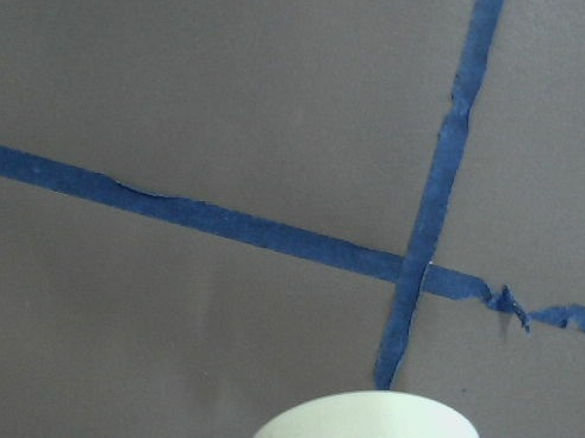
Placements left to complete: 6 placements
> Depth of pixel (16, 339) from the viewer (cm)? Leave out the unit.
19.7
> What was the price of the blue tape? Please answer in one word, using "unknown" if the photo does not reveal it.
Unknown
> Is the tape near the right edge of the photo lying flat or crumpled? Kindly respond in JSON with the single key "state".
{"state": "crumpled"}
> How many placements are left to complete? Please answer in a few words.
6 placements
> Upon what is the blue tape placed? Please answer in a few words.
On a grey surface
